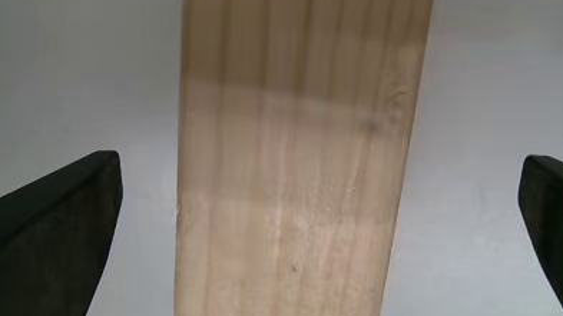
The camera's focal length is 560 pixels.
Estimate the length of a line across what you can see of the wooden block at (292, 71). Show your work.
Physical size ~ 3.5 cm
Opposite edges: (182, 68), (418, 75)
Apparent size = sqrt((418 - 182)**2 + (75 - 68)**2) = 236 px
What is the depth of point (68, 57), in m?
0.158
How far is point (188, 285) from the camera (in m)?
0.095
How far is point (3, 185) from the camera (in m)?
0.174
